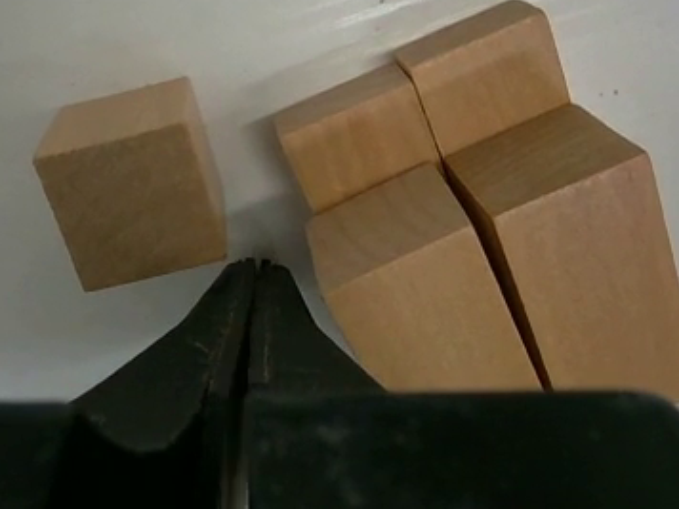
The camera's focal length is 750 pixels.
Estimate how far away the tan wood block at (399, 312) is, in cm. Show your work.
Physical size ≈ 2.4 cm
Endpoints: (347, 336), (491, 271)
Apparent size = √((491 − 347)² + (336 − 271)²) = 158 px
Depth = focal length × physical size ÷ apparent size = 750 × 2.4 ÷ 158 = 11.4 cm
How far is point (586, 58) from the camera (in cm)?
14.0
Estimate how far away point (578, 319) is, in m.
0.119
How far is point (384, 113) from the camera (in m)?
0.127
